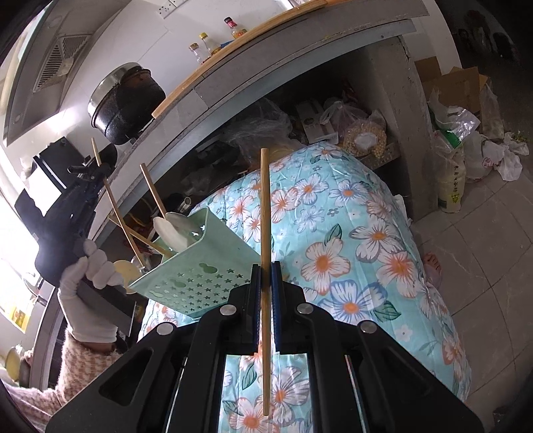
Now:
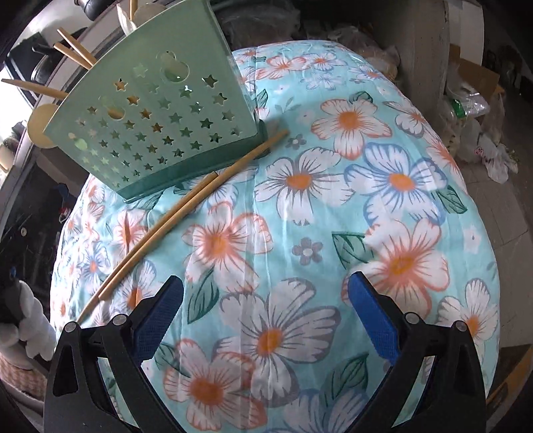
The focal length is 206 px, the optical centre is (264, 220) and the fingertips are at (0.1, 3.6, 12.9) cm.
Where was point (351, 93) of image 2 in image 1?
[327, 230]
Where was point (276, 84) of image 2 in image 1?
[278, 228]
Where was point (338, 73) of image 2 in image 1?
[320, 204]
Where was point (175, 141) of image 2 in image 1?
[220, 294]
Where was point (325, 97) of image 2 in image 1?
[309, 241]
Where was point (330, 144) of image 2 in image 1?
[312, 284]
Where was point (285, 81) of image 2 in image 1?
[283, 225]
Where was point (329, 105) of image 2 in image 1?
[311, 251]
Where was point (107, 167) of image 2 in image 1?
[179, 304]
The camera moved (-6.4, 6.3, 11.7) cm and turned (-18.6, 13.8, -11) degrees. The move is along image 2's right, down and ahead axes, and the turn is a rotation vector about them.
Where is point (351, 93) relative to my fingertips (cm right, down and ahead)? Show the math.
Same point in image 1: (327, 230)
Lens distortion: too large to triangulate
Estimated depth ~ 16.4 cm
Right of the camera ~ 8.8 cm
Down from the camera ~ -12.8 cm
Offset = (right, down, depth) - fingertips = (8.8, -12.8, 16.4) - (0.1, 3.6, 12.9) = (8.7, -16.4, 3.5) cm
Between the fingers? no
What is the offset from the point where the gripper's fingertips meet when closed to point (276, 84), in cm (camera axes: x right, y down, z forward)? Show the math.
Same point in image 1: (278, 228)
Lens distortion: too large to triangulate
Estimated depth ~ 20.3 cm
Right of the camera ~ 1.5 cm
Down from the camera ~ -15.9 cm
Offset = (right, down, depth) - fingertips = (1.5, -15.9, 20.3) - (0.1, 3.6, 12.9) = (1.4, -19.5, 7.4) cm
Between the fingers? no
